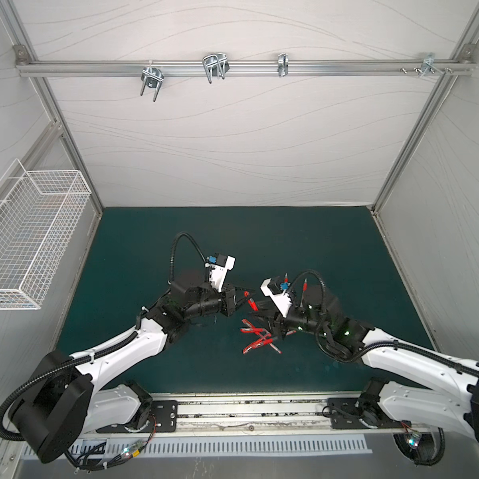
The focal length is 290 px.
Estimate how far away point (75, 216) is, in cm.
75.0
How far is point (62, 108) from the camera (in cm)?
93.1
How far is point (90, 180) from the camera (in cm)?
113.5
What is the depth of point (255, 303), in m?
0.765
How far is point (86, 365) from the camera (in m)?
0.452
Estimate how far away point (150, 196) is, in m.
1.229
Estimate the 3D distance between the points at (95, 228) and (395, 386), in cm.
114.1
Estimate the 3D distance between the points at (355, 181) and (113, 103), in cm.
93.1
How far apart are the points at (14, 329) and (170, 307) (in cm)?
44.2
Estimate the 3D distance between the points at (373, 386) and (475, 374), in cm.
27.8
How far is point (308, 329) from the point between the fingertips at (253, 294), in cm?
16.4
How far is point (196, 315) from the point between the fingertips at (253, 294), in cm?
16.6
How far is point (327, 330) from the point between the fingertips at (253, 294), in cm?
21.0
